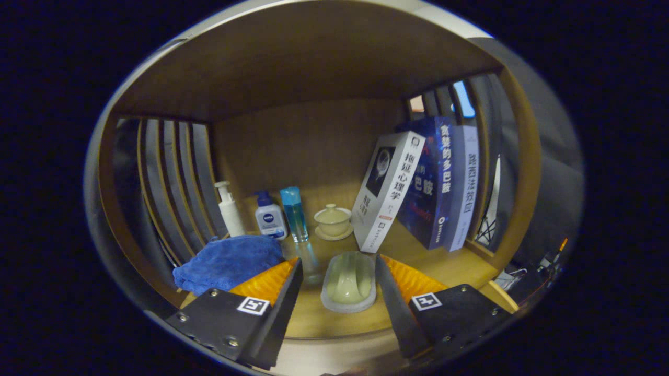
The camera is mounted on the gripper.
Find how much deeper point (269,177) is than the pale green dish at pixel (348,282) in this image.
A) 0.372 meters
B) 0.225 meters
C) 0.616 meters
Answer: B
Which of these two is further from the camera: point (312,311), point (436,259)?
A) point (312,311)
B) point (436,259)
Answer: B
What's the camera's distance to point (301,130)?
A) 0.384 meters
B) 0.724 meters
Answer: A
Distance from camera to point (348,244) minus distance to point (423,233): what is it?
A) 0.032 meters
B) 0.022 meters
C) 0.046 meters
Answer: C
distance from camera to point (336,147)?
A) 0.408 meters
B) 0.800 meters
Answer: A
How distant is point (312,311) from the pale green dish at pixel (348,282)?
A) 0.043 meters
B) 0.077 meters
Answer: B
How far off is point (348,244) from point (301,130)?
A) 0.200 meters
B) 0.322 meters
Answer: B
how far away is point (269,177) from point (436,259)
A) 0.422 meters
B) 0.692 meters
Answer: A
